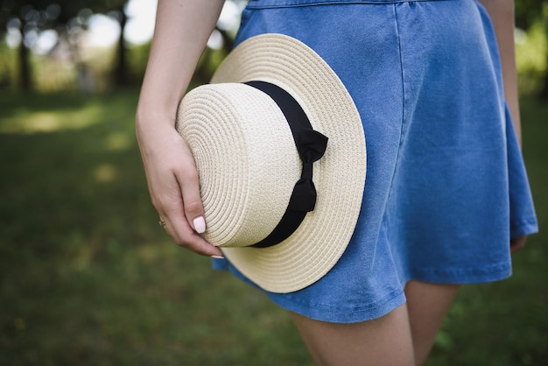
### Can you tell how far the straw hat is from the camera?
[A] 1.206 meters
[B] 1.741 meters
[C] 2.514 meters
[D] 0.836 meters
D

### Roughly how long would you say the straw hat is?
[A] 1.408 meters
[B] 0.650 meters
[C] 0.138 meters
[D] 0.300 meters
D

